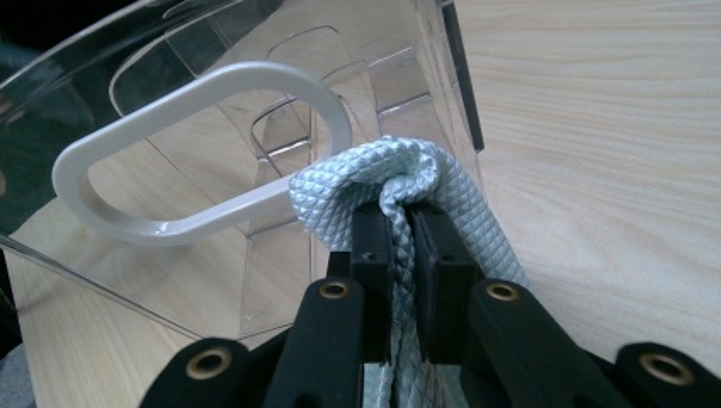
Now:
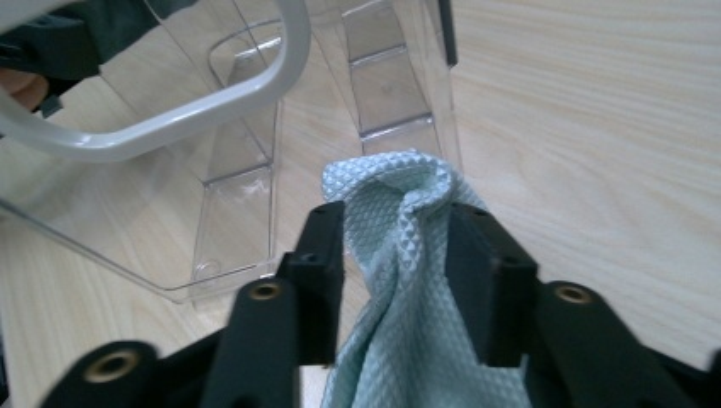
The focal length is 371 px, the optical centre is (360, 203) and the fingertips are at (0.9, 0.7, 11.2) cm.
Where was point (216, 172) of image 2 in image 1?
[259, 224]
